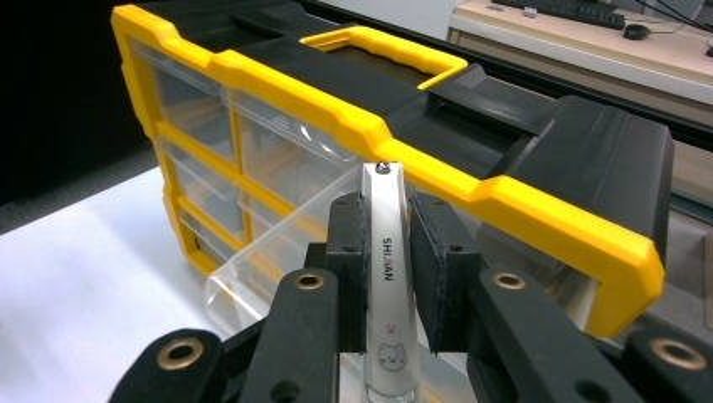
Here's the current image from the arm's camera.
- Depth to the open drawer at (268,252), please. Tell me briefly.
- 6.0 inches or so.
- Tell me how far into the scene point (305,214) sits, measured from the camera. Tell me briefly.
- Estimated at 6.5 inches.
- How far is point (138,225) to the open drawer at (268,252)? Tell me briefly.
- About 18.4 inches.
- What's the depth of point (111,376) in this frame? Tell me briefly.
- Estimated at 14.7 inches.
- Point (138,225) nearer to the lens than point (503,103)? Write 1 for yes and 0 for no.
- 0
- Range to point (281,180)? Answer in a sentence.
- It's 10.6 inches away.
- Along the viewing direction, how far away is point (347,172)? Tell me briefly.
- 8.0 inches from the camera.
